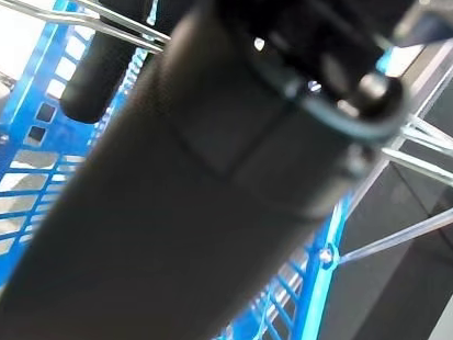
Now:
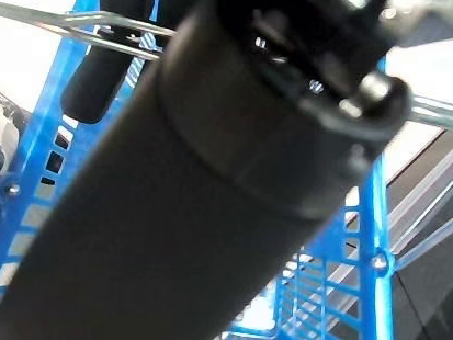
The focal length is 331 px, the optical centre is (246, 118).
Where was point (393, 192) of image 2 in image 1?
hidden
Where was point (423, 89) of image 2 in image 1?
out of view
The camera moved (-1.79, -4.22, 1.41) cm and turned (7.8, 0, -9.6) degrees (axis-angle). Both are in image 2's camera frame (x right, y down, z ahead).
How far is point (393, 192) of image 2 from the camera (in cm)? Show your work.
Match in image 1: hidden, so can't triangulate
Estimated depth ≈ 66.8 cm
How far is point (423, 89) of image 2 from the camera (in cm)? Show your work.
Match in image 1: out of view, so can't triangulate
Estimated depth ≈ 76.9 cm
